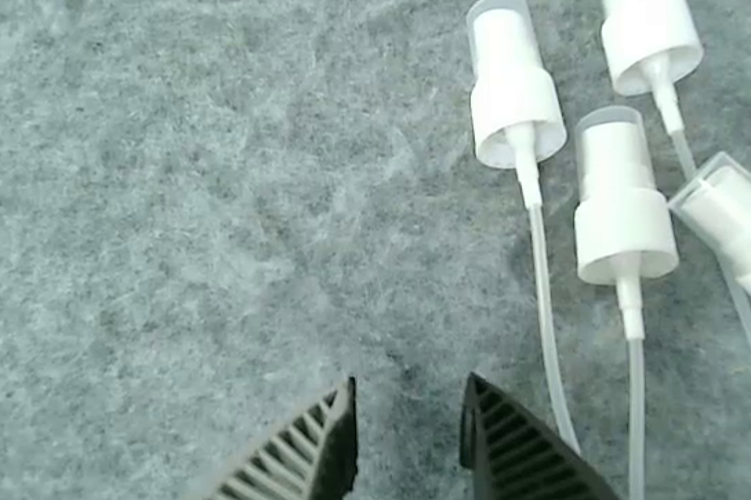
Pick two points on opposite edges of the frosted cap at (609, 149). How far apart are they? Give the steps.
Actual span: about 1.6 cm
Edge pixels: (578, 155), (646, 144)
Span in the image = sqrt((646 - 578)^2 + (155 - 144)^2) = 69 px
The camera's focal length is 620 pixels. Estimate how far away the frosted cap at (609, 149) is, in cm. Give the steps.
Depth = focal length * actual span / span in the image = 620 * 1.6 / 69 = 14.4 cm
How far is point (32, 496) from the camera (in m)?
0.149
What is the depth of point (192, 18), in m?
0.175
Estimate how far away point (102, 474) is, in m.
0.149
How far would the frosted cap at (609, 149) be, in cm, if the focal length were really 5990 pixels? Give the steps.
Depth = focal length * actual span / span in the image = 5990 * 1.6 / 69 = 138.9 cm
